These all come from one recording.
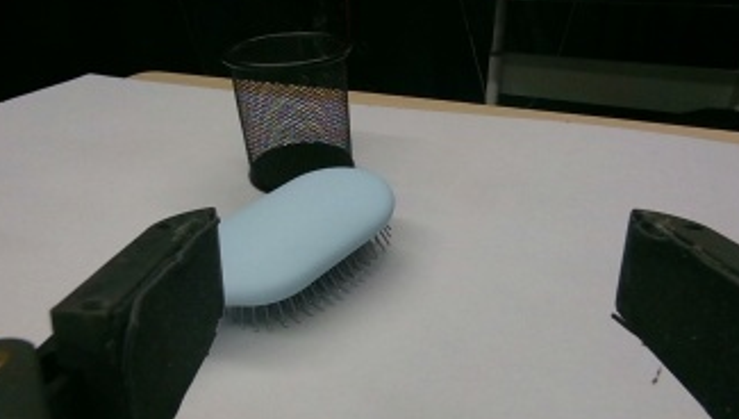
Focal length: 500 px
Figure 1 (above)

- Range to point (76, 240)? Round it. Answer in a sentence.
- I'd estimate 13 inches.
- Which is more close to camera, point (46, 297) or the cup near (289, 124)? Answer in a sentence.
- Point (46, 297) is closest.
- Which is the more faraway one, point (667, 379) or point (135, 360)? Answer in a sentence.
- The farther one is point (667, 379).
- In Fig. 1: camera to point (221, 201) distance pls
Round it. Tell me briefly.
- About 14 inches.
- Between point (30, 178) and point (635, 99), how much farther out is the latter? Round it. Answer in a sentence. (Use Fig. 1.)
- It's 46 inches farther away.
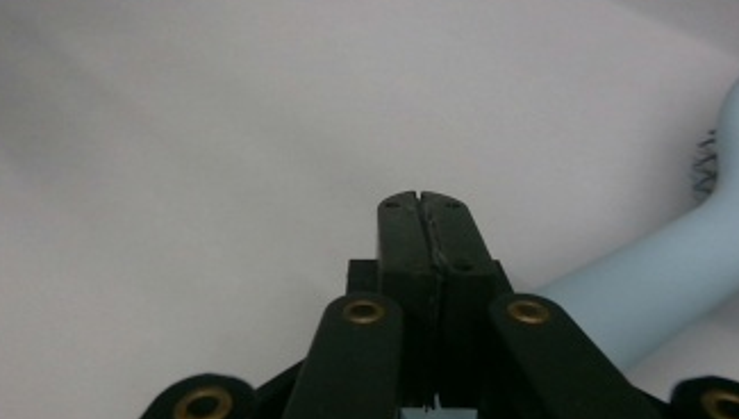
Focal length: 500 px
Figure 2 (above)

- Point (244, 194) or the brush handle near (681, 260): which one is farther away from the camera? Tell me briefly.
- Looks like point (244, 194).
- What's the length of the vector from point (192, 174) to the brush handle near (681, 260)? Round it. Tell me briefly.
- Around 6 inches.
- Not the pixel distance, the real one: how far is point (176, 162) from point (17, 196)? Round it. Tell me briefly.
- Around 2 inches, point to point.
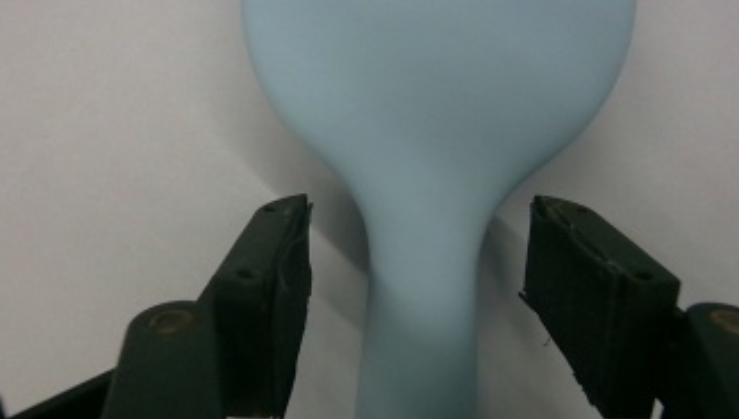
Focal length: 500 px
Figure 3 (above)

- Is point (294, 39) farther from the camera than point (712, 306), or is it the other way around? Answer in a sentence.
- That's point (294, 39).
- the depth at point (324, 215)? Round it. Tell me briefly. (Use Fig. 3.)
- 5 inches from the camera.
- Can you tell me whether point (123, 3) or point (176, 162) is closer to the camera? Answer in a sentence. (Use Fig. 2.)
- Point (176, 162) is in front.
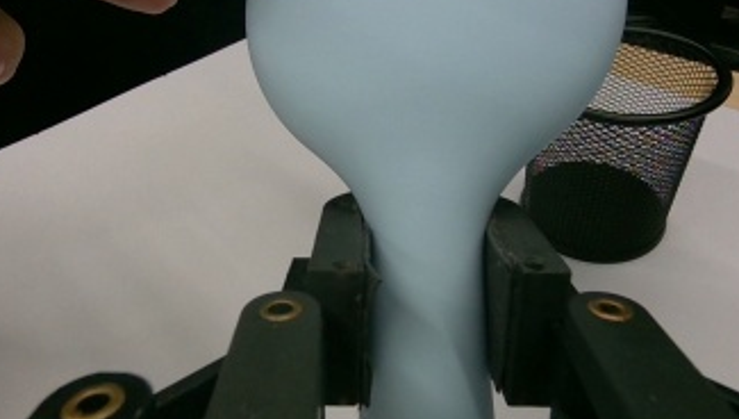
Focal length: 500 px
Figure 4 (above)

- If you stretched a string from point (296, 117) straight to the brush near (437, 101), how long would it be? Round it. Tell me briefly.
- Roughly 1 inch.
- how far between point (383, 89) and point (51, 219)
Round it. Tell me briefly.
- Somewhere around 14 inches.
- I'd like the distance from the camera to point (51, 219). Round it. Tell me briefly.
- Close to 14 inches.
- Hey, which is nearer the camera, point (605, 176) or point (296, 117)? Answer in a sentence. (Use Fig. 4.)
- Point (296, 117) is closest.
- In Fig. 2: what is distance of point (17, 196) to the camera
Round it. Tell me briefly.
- Around 6 inches.
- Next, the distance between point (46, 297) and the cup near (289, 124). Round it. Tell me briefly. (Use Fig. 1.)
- About 7 inches.
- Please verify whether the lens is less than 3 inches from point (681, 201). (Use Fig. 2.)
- No
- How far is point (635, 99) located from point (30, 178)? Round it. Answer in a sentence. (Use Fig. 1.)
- It's about 65 inches.
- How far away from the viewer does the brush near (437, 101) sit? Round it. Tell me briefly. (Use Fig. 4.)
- Somewhere near 3 inches.
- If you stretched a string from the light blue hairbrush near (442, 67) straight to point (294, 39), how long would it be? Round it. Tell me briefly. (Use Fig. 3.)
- Close to 1 inch.
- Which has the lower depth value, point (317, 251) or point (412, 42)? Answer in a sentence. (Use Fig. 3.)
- Point (412, 42) is in front.
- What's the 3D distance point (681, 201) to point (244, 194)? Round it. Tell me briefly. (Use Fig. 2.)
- Roughly 5 inches.
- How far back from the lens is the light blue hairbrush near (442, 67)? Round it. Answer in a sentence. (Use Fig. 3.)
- That's 3 inches.
